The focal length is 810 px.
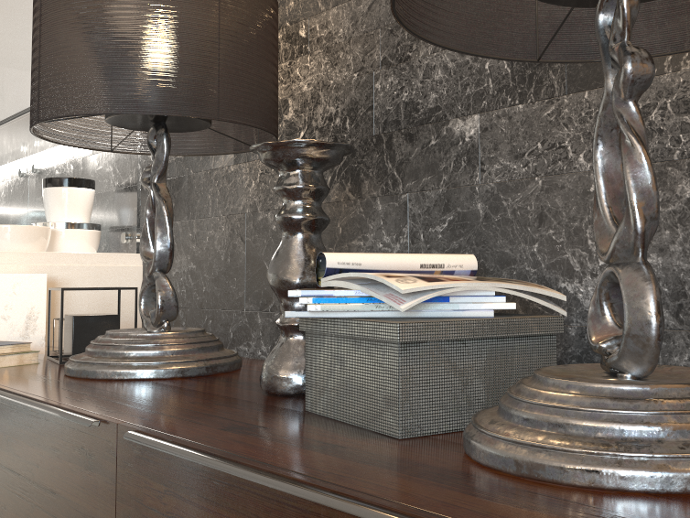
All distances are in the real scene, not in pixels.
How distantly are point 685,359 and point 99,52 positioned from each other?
133cm

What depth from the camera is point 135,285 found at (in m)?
2.83

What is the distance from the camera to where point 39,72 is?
1849mm

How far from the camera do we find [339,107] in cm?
200

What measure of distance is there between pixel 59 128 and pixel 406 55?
952 mm

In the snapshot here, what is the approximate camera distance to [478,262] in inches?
64.2

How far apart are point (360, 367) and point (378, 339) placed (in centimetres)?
7

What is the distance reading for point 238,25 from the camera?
185cm

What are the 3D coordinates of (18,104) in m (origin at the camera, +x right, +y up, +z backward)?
(-1.12, 0.53, -2.82)

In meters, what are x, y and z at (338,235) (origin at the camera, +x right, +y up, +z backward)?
(-0.02, 0.06, -1.99)

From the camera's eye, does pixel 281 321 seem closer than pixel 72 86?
Yes

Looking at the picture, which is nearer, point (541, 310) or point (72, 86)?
point (541, 310)

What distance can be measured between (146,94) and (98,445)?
77 centimetres

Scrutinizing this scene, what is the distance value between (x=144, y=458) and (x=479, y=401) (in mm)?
491

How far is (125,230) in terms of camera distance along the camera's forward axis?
9.53ft

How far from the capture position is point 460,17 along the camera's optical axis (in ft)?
4.13

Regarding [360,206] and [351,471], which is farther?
[360,206]

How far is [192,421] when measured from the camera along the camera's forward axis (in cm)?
128

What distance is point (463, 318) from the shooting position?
121 cm

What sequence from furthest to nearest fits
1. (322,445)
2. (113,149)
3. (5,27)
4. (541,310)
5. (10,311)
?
(5,27) → (10,311) → (113,149) → (541,310) → (322,445)

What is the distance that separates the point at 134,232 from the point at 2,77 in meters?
0.78

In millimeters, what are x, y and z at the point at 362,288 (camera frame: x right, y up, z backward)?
(28, -45, -1237)

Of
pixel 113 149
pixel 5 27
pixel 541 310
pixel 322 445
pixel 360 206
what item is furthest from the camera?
pixel 5 27
